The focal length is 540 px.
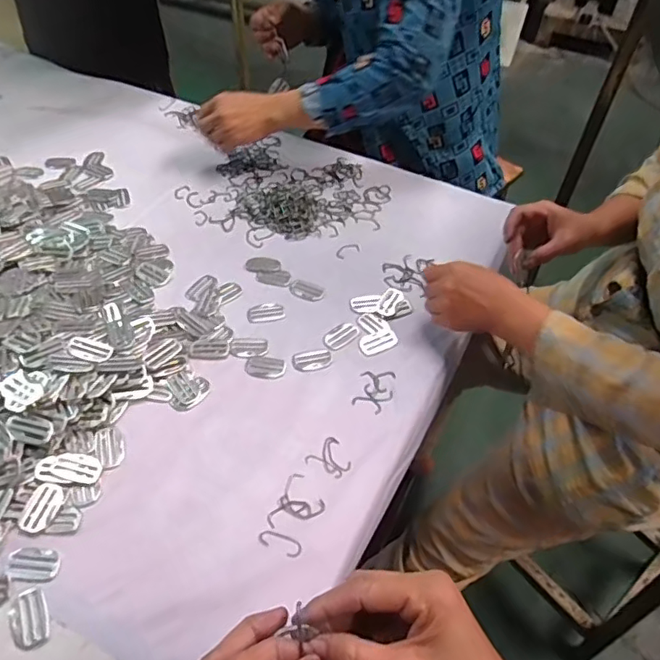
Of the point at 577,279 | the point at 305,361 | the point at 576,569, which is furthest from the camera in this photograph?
the point at 576,569

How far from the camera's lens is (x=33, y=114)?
39.36 inches

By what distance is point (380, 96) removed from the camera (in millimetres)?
775

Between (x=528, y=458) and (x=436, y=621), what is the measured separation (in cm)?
49.2

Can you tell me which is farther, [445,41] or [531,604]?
[531,604]

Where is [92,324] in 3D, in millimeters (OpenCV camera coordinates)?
(-275, -6, 636)

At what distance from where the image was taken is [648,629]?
1.146 meters

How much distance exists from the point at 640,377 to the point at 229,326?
45.2 cm

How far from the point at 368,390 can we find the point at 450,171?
540 millimetres

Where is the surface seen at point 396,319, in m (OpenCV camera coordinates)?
(0.085, -0.013, 0.690)

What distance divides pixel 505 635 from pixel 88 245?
116.9cm

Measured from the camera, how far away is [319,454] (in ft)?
1.857

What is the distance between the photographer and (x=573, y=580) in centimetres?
122.1

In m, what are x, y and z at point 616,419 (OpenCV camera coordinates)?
(0.283, 0.088, 0.531)

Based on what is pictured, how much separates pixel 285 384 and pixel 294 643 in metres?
0.353

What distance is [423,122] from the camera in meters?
0.948

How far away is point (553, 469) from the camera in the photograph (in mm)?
694

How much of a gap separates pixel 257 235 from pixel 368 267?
0.560ft

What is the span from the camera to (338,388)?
62.1 cm

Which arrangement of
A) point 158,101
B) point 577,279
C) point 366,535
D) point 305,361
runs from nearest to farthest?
point 366,535
point 305,361
point 577,279
point 158,101

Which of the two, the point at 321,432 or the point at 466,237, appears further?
the point at 466,237

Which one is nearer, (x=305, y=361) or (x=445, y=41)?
(x=305, y=361)

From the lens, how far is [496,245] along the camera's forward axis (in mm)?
737
